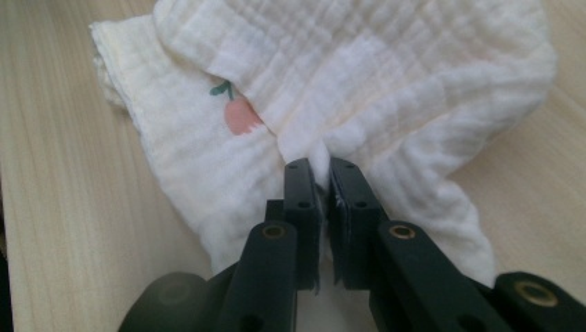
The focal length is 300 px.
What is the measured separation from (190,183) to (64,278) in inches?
2.75

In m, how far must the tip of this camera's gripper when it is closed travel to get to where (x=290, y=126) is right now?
0.024

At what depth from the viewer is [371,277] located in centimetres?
7.3

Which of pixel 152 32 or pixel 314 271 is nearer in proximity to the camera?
pixel 314 271

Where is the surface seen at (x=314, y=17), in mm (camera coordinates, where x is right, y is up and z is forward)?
(10, 65, 131)

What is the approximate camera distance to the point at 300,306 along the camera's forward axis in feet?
0.331

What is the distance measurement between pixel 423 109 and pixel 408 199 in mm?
32

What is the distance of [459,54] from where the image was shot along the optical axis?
0.373 feet

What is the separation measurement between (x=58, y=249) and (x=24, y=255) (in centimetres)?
1.5

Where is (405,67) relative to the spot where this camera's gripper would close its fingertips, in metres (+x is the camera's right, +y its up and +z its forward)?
(0.037, 0.046, 0.009)

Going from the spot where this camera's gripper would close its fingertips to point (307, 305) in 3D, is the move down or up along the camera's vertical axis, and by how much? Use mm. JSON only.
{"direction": "down", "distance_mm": 41}

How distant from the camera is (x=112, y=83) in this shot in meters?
0.131

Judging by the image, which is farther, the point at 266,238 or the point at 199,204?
the point at 199,204

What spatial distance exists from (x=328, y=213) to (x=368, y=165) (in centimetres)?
2.2

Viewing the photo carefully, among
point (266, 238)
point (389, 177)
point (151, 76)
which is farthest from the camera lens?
point (151, 76)

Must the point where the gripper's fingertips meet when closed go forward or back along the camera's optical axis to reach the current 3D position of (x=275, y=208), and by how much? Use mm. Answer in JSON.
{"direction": "back", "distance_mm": 31}

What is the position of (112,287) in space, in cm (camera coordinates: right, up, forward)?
(-6.9, -4.6, 11.4)

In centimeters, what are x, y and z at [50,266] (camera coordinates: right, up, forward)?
(-9.8, -4.1, 12.0)

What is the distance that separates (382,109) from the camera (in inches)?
4.03

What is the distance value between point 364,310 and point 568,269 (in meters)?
0.068

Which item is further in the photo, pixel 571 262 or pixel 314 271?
pixel 571 262

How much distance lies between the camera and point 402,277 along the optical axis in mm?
55

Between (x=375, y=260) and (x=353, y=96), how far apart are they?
0.068 metres

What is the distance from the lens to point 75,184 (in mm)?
136

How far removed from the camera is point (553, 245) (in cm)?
10.1

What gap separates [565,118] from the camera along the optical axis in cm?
12.0

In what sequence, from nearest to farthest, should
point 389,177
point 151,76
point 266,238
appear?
point 266,238 → point 389,177 → point 151,76
